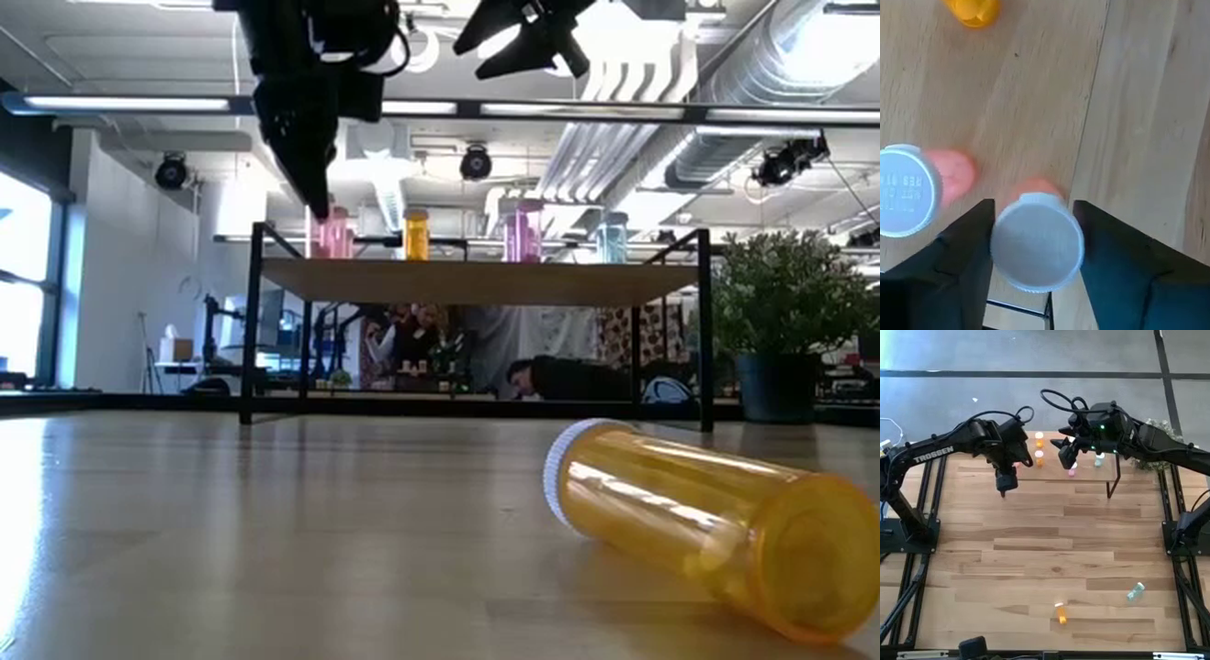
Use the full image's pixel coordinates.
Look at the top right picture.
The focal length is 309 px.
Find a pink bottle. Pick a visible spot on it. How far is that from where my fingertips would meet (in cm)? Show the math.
Where the fingertips would meet: pixel (1039, 215), depth ≈ 11.0 cm
Pink bottle: pixel (1035, 237), depth ≈ 8.8 cm
Forward = object depth - fingertip depth = 8.8 - 11.0 = -2.2 cm
Right of the fingertips ≈ -0.3 cm
Down from the fingertips ≈ 0.2 cm
Distance = √(forward² + right² + down²) = √((-2.2)² + (-0.3)² + 0.2²) = 2.2 cm
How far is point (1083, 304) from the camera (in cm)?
30.0
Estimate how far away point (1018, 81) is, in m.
0.145
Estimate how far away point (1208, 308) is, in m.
0.045
